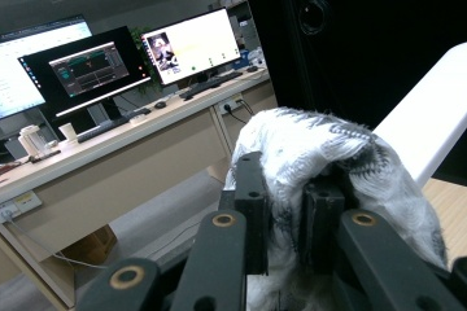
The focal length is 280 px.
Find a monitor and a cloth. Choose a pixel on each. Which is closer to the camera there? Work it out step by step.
Monitor: at (190, 47), depth ~ 189.1 cm
Cloth: at (295, 156), depth ~ 8.3 cm
Depths: 8.3 < 189.1
Closer: cloth
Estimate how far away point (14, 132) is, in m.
4.031
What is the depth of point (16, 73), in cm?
380.6
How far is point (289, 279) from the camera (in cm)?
8.7
